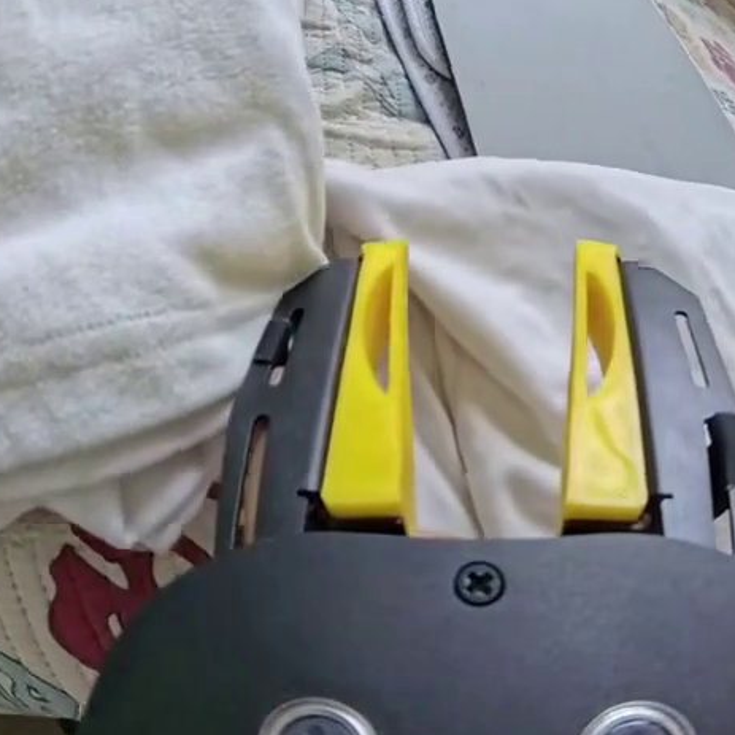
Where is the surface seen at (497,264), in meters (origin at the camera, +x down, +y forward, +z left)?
(-0.056, 0.236, -0.072)

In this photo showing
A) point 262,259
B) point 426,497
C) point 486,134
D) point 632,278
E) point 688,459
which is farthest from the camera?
point 486,134

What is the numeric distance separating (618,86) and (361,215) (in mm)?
375

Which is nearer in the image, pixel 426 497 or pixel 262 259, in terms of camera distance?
pixel 262 259

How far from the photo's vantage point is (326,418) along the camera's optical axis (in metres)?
0.08

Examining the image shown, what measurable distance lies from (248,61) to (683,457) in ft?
0.48

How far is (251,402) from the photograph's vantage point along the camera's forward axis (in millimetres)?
88

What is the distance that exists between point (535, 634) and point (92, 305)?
3.72 inches

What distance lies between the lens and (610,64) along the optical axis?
0.37 metres

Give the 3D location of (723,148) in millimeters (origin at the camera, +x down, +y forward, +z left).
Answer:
(-266, 404, -462)

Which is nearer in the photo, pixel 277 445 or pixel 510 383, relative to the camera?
pixel 277 445

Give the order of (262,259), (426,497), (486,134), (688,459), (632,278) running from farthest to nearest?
1. (486,134)
2. (426,497)
3. (262,259)
4. (632,278)
5. (688,459)

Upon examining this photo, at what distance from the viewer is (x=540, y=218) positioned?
0.810ft

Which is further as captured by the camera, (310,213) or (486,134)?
(486,134)

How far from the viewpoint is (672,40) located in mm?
452

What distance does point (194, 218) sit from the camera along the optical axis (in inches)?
4.14

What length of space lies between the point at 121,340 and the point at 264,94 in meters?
0.08

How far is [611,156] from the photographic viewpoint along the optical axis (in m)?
0.32

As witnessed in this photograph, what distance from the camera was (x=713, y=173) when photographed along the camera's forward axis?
37.7cm

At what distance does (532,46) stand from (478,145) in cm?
17.3

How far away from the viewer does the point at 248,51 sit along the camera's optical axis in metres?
0.11

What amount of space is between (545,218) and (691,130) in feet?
1.19

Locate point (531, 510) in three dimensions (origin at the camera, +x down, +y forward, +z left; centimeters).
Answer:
(7.7, 22.0, -7.9)
